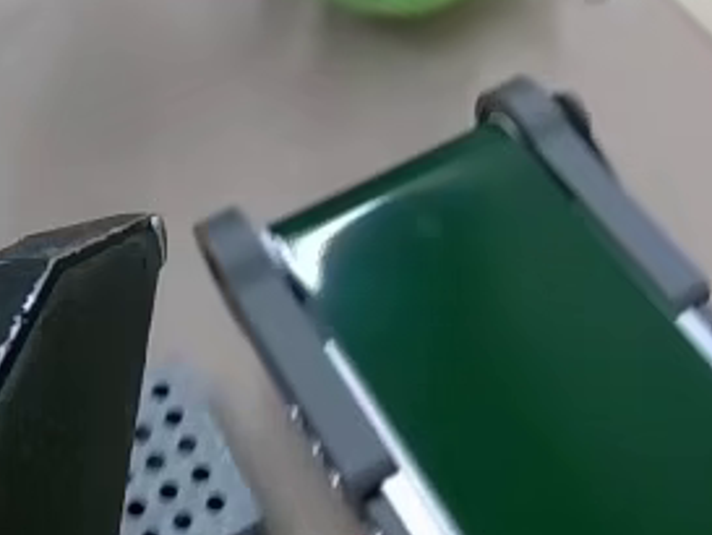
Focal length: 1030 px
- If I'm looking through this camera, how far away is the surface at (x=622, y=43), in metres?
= 0.409
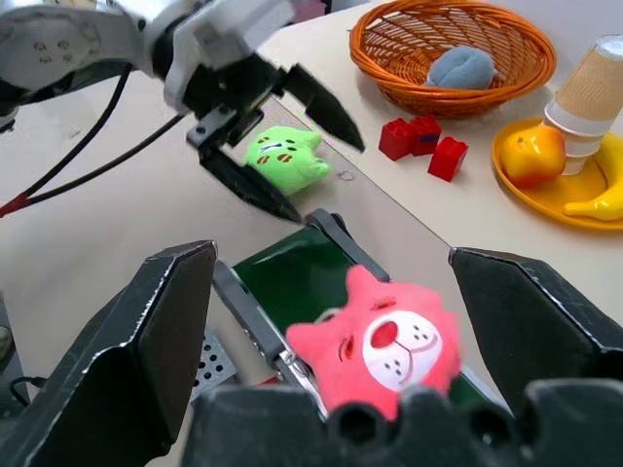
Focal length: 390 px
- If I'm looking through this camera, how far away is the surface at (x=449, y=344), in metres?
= 0.207
